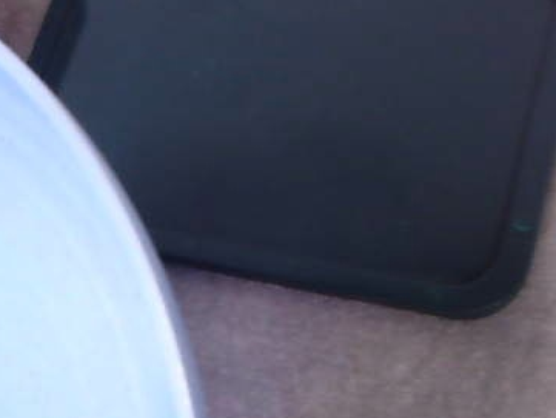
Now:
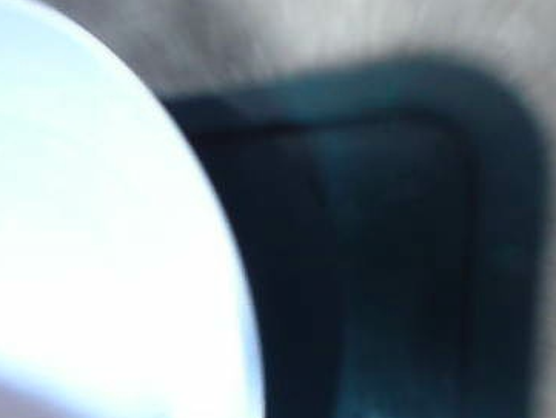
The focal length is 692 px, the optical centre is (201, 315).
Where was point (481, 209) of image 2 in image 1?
out of view
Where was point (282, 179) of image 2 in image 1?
[470, 2]
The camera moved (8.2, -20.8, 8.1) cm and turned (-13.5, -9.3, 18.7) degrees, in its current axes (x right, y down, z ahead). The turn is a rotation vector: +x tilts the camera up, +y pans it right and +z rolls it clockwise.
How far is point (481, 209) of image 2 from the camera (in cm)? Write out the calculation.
Match in image 1: out of view, so can't triangulate
Estimated depth ≈ 14.2 cm
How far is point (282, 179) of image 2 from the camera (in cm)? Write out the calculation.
Match in image 1: (470, 2)
Lens distortion: small
Without the rotation = (470, 2) rotated by (13.5, 9.3, -18.7) degrees = (490, -372)
Parallax in y = -372 − 179 = -551 px
Pixels from centre = -372 − 315 = -687 px
Depth = (focal length × move down − pixels from centre × move ahead) ÷ parallax = (692 × (-20.8) − (-687) × 8.1) ÷ (-551) = (-14393.6 − (-5564.7)) ÷ (-551) = -8828.9 ÷ (-551) = 16.0 cm
